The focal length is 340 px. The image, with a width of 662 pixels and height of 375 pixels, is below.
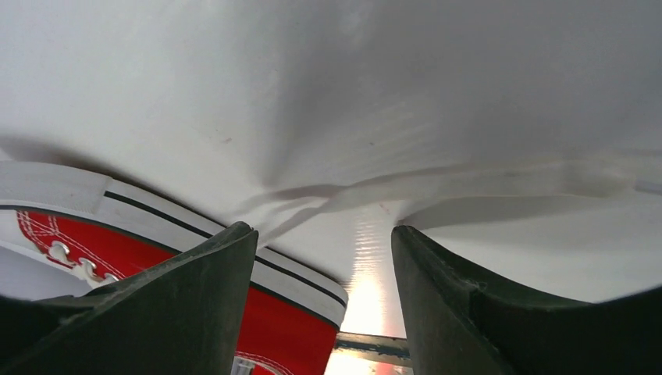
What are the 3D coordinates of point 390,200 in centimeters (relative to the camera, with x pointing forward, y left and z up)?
(14.1, -2.6, -0.6)

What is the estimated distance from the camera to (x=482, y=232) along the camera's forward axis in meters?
0.14

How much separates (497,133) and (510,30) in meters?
0.03

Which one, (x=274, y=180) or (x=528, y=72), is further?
(x=274, y=180)

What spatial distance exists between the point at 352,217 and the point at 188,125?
8.3 cm

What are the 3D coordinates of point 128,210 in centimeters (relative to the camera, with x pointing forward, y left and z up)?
(18.8, 11.3, -1.4)

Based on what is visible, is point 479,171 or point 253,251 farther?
point 253,251

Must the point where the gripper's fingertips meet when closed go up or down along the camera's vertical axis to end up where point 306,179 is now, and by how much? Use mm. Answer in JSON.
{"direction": "up", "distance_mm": 21}

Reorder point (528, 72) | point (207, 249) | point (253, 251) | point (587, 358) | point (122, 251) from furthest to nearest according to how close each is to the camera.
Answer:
point (122, 251) > point (253, 251) > point (207, 249) > point (528, 72) > point (587, 358)

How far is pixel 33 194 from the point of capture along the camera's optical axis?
17.9cm

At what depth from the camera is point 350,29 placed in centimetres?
8.4

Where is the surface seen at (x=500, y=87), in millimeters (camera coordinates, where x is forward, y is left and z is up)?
(86, -44, 25)

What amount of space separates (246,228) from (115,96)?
0.07 m

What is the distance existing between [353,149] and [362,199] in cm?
3.2

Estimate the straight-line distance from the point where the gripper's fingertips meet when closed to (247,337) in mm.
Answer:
103

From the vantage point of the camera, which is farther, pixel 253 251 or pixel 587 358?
pixel 253 251

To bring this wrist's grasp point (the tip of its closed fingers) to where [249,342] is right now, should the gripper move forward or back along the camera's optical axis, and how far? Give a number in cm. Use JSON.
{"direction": "forward", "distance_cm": 5.5}

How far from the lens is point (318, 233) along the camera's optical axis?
0.19 metres

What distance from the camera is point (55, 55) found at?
0.12m

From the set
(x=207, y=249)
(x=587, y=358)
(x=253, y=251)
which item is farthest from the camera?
(x=253, y=251)

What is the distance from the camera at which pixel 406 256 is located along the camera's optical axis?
125mm

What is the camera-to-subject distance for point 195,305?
0.08m

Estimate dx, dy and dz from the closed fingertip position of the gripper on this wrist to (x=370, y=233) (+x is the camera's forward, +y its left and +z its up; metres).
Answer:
(0.021, -0.024, -0.006)

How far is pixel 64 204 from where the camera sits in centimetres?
18.0

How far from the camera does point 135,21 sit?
100 mm

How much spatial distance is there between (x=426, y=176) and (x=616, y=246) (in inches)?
3.02

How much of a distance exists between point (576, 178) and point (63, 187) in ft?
0.77
